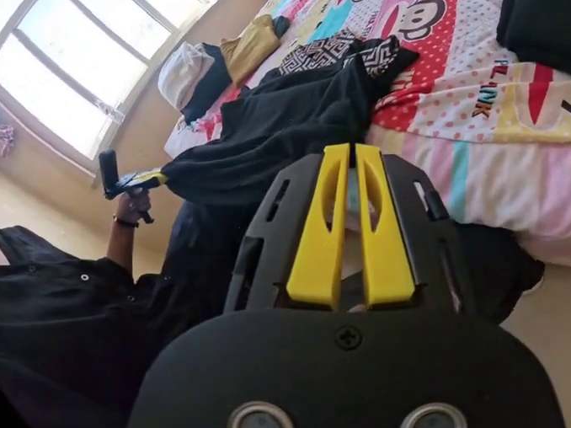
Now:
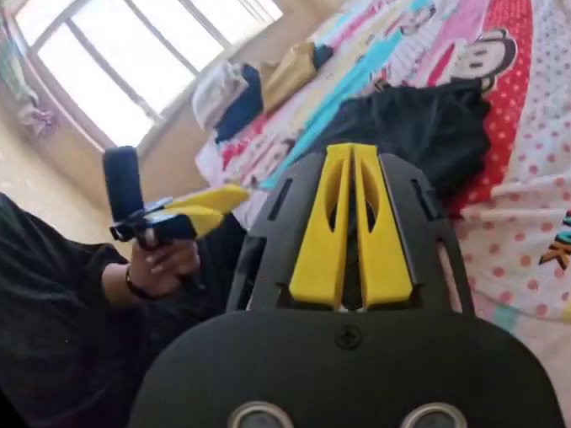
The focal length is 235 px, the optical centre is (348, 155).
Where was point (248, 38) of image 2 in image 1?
[194, 20]
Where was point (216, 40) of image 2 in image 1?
[162, 25]
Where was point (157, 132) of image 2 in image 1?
[118, 128]
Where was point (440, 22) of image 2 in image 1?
out of view
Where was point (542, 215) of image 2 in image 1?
[467, 89]
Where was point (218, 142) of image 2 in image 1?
[190, 123]
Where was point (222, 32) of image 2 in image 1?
[167, 17]
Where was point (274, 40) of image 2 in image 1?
[220, 18]
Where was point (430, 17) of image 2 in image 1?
out of view
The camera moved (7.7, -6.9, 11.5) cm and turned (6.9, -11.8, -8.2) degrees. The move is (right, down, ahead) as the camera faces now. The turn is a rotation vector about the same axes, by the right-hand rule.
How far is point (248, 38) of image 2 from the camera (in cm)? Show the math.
In image 1: (194, 20)
Lens distortion: too large to triangulate
Estimated depth ≈ 161.6 cm
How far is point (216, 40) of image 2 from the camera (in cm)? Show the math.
In image 1: (162, 25)
Lens distortion: too large to triangulate
Estimated depth ≈ 159.4 cm
